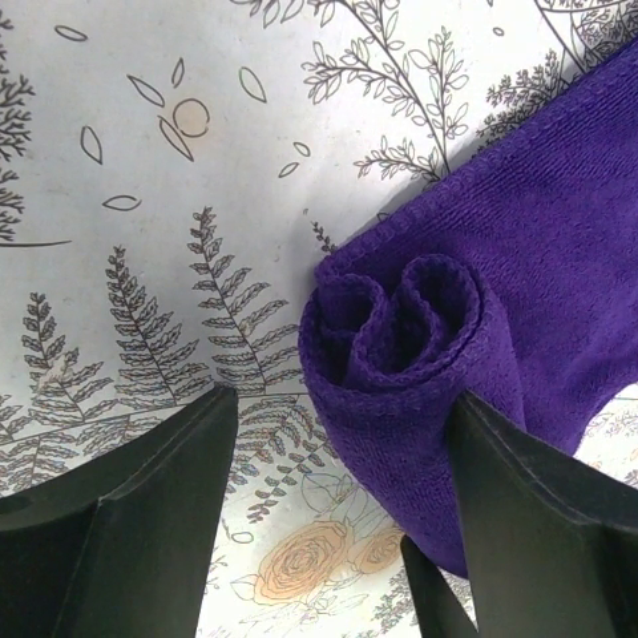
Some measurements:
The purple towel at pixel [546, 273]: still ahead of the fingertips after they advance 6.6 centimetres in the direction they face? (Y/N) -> N
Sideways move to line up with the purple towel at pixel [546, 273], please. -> Measured left/right from the fingertips, the purple towel at pixel [546, 273] sits 2.6 inches right.
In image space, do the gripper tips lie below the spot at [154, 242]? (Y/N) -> Y.
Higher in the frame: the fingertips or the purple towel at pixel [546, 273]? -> The purple towel at pixel [546, 273] is higher in the frame.
